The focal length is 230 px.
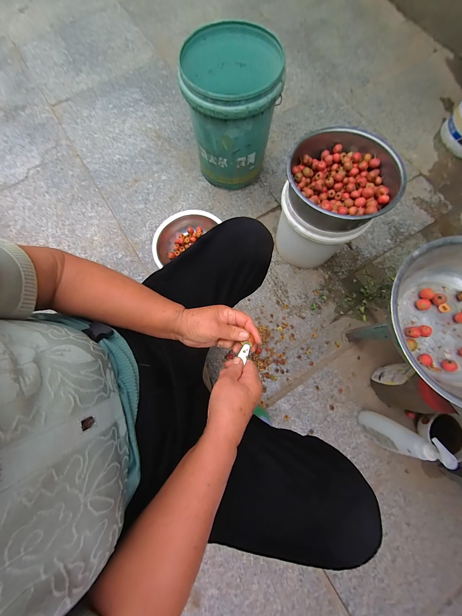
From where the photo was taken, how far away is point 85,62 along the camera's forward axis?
3.850 feet

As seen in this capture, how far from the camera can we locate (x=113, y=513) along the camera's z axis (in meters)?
0.225

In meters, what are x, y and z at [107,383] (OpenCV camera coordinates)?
(-0.143, 0.088, 0.266)

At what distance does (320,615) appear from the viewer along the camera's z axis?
2.026 ft

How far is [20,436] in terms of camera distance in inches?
6.85

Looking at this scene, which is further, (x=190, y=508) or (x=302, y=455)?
(x=302, y=455)

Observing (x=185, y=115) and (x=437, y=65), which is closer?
(x=185, y=115)

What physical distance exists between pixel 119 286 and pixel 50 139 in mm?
1199

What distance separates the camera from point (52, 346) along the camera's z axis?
231mm

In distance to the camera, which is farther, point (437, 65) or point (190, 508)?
point (437, 65)

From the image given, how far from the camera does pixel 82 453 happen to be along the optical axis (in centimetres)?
21.1

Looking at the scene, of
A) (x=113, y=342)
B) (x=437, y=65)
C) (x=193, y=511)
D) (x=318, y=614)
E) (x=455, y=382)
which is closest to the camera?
(x=193, y=511)

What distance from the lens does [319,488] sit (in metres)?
0.333

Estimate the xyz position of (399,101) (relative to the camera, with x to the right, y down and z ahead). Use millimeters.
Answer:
(821, -1010, 1118)

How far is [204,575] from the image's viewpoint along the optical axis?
2.109 ft

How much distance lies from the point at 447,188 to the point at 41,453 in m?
1.474

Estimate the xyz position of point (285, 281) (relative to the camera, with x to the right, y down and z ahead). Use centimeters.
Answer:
(20.8, -9.9, 86.6)

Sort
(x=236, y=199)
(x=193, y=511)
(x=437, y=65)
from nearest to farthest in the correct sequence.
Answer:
1. (x=193, y=511)
2. (x=236, y=199)
3. (x=437, y=65)

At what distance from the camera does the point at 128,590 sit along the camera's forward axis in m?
0.216

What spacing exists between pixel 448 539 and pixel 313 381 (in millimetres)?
552

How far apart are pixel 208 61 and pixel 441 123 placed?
3.505 feet

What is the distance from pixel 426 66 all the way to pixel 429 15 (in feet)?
1.023

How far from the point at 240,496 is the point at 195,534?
0.128 meters
